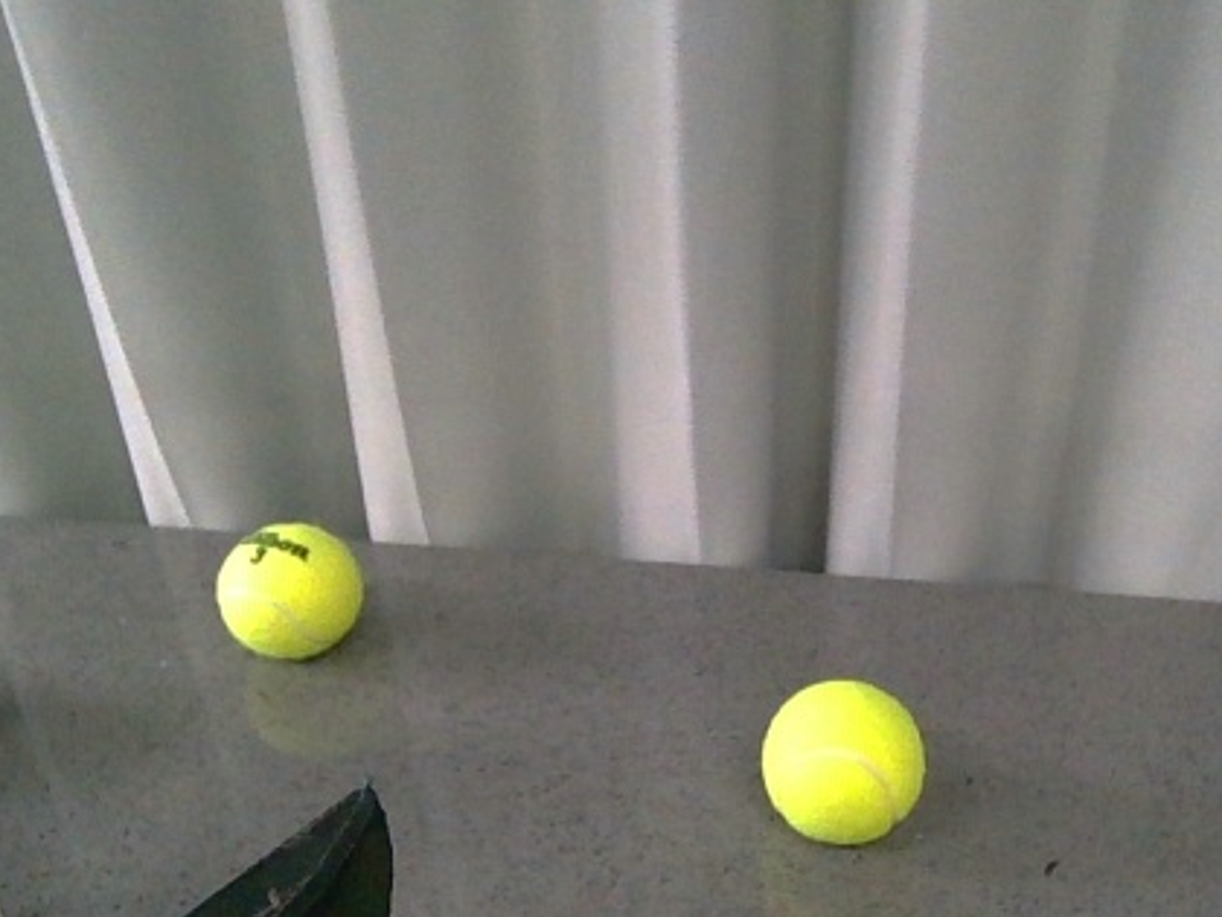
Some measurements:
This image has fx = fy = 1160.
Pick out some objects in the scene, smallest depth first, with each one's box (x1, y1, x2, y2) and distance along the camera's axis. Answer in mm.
1. yellow tennis ball: [762, 681, 925, 844], 452 mm
2. yellow tennis ball: [215, 524, 364, 661], 557 mm

